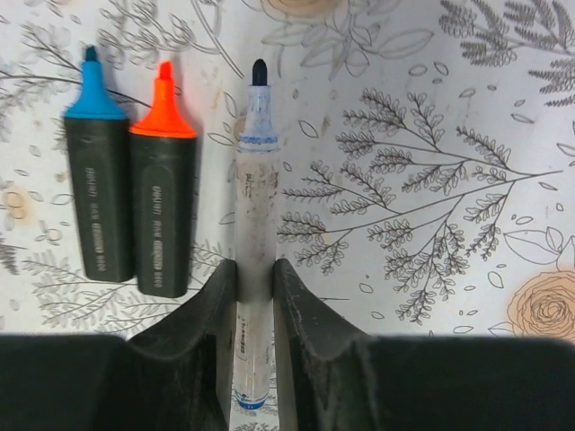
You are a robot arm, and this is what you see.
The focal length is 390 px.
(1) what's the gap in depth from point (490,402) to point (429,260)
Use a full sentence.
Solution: The depth gap between point (490,402) and the farther point (429,260) is 14.5 centimeters.
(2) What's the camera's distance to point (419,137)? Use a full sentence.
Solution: In this image, the depth of point (419,137) is roughly 16.1 centimeters.
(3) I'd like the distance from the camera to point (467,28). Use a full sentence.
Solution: Relative to the camera, point (467,28) sits at a depth of 15.0 centimeters.
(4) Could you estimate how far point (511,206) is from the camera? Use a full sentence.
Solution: The camera's distance to point (511,206) comes out to 16.9 centimeters.
